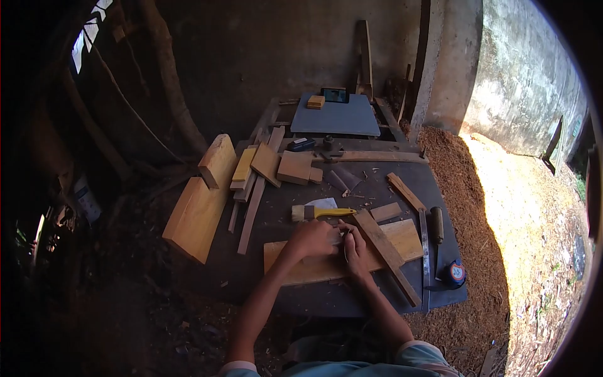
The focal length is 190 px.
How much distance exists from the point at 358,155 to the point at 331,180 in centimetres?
16.3

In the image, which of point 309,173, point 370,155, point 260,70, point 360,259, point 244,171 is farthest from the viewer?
point 260,70

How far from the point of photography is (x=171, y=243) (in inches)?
13.90

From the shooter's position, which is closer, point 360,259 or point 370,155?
point 360,259

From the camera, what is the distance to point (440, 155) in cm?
139.6

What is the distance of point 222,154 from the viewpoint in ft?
1.778

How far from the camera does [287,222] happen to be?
1.738 ft

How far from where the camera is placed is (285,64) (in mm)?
1143

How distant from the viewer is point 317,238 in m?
0.349

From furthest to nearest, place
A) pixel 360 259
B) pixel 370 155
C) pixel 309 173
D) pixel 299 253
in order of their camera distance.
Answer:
pixel 370 155, pixel 309 173, pixel 360 259, pixel 299 253

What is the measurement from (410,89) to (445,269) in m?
1.219

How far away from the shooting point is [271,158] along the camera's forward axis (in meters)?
0.598

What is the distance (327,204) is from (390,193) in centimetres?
20.6

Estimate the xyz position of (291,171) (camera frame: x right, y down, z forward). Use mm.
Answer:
(-44, -74, 602)

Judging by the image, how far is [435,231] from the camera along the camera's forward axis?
0.459 meters

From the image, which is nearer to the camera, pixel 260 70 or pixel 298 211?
pixel 298 211

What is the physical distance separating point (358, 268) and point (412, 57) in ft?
4.900

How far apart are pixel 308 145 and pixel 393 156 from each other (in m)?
0.324

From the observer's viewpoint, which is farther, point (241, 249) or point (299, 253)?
point (241, 249)

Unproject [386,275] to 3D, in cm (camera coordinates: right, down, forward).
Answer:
(20.1, 20.0, 41.9)

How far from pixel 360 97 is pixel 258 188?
862 millimetres

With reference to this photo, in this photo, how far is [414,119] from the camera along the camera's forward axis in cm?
117.7

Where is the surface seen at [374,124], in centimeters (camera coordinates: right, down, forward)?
(32.6, -33.0, 82.9)
